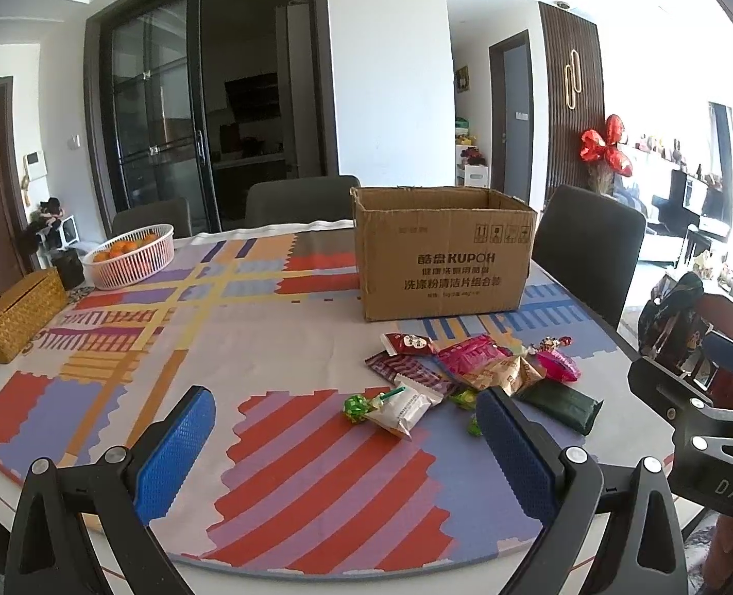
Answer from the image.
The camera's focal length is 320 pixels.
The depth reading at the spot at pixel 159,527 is 163 mm.
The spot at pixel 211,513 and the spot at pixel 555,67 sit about 3093 mm from each other.
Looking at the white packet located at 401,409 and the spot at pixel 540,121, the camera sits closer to the white packet located at 401,409.
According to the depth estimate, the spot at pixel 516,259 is 388 mm from the camera.
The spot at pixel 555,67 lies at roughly 1738 mm from the camera.
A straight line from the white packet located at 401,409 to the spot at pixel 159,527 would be 235 mm long.
